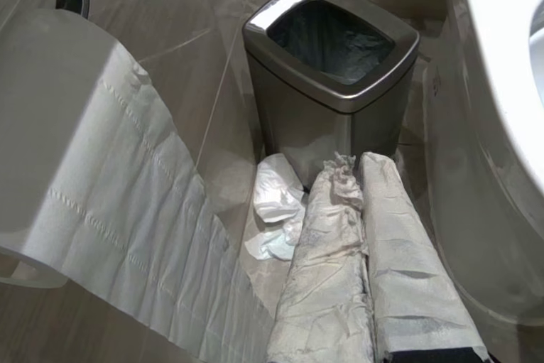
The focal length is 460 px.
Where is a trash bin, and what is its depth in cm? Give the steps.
Location: (329, 46)
Endpoints: (255, 94), (414, 60)
Size in pixels = √((414 - 255)² + (94 - 60)²) = 163 px
Physical size ≈ 25.6 cm
Distance = focal length × physical size / size in pixels = 460 × 25.6 / 163 = 72.2 cm
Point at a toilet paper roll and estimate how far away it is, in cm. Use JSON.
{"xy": [55, 181], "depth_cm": 17.7}
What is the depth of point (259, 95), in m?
0.754
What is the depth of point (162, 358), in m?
0.530
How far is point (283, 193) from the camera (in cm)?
86.7
